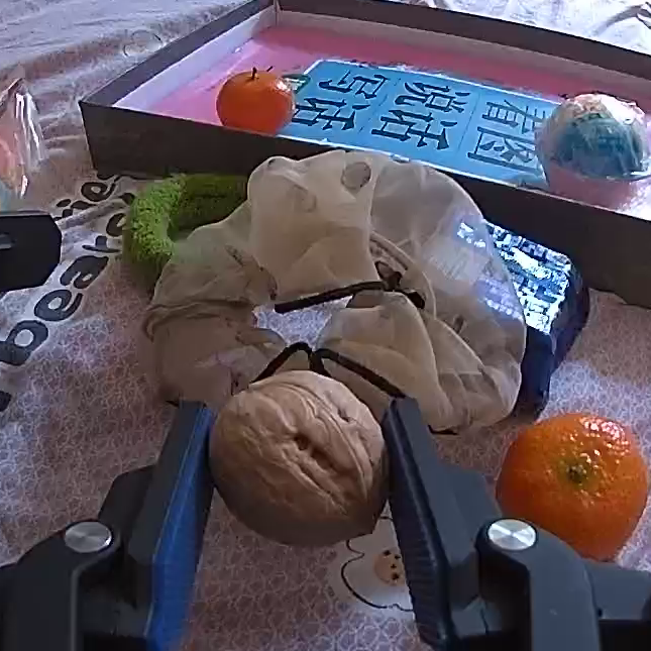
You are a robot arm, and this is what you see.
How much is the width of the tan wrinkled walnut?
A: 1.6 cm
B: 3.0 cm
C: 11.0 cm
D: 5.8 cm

B

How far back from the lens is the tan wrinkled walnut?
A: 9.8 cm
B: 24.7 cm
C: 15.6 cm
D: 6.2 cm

A

